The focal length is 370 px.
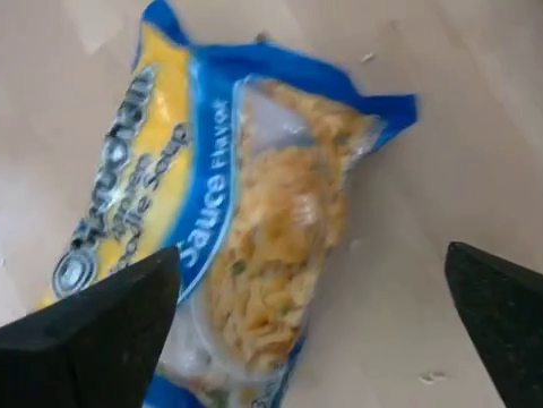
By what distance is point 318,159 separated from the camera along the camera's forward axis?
119 mm

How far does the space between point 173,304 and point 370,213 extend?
0.08 m

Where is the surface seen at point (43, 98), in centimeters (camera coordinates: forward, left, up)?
(19.2, 11.8, 5.5)

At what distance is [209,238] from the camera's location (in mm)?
118

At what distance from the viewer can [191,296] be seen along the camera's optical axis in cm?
11.8

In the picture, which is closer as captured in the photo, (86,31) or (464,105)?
(464,105)

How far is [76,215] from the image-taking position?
7.32 inches

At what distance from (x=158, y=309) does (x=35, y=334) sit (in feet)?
0.11

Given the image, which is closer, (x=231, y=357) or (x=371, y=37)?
(x=231, y=357)

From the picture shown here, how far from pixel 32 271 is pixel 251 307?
14.2 cm

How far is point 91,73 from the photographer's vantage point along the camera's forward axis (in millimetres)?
184

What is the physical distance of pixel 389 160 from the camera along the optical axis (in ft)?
0.48

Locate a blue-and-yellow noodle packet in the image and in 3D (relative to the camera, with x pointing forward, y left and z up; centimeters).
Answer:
(223, 204), at (11.8, 1.5, 0.0)

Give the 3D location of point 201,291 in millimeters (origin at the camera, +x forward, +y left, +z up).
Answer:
(118, 22, -28)

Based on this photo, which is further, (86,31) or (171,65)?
(86,31)

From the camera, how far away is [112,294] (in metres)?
0.08

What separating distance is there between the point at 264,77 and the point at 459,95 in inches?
2.96

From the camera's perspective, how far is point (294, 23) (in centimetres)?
15.6
